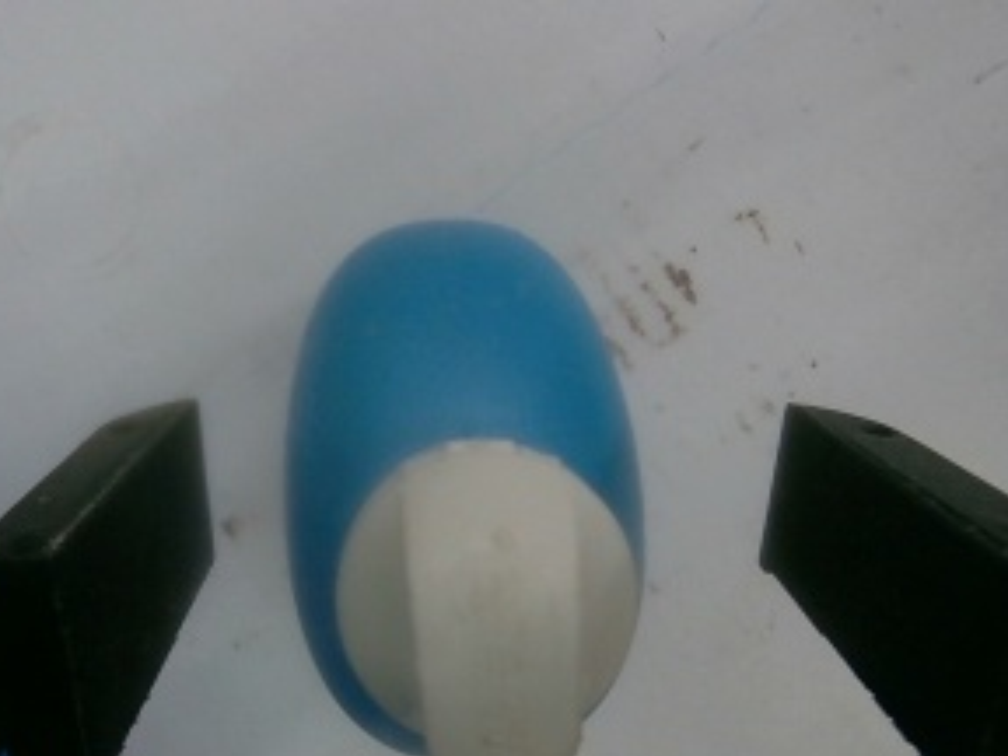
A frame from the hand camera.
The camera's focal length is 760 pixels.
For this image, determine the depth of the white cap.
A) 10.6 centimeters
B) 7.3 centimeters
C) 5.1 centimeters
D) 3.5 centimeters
B
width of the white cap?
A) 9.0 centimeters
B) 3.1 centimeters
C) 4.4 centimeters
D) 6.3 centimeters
B
